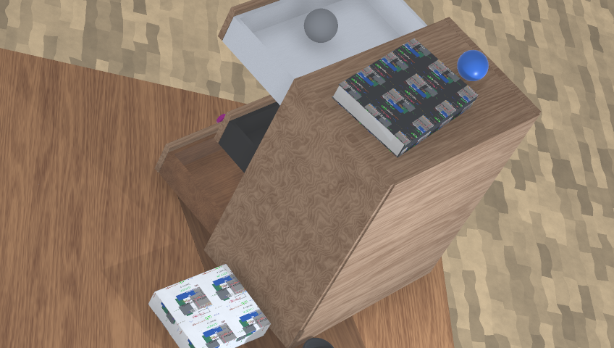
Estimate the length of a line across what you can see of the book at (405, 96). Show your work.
Physical size ~ 16.3 cm
Opposite edges: (371, 64), (439, 128)
Apparent size = sqrt((439 - 371)**2 + (128 - 64)**2) = 93 px
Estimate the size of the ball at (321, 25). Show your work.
Physical size ~ 6.1 cm
Opposite edges: (321, 9), (321, 42)
Apparent size = 42 - 9 = 33 px
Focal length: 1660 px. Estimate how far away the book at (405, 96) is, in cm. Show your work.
Distance from the camera = focal length * physical size / apparent size = 1660 * 16.3 / 93 = 290.9 cm
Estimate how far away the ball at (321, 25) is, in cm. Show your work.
Distance from the camera = focal length * physical size / apparent size = 1660 * 6.1 / 33 = 306.8 cm
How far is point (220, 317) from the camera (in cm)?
302.8
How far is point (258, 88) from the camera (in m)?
4.861
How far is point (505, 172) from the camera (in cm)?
502.4
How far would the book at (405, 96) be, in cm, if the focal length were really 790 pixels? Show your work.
Distance from the camera = focal length * physical size / apparent size = 790 * 16.3 / 93 = 138.5 cm
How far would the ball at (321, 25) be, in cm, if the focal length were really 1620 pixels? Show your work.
Distance from the camera = focal length * physical size / apparent size = 1620 * 6.1 / 33 = 299.5 cm
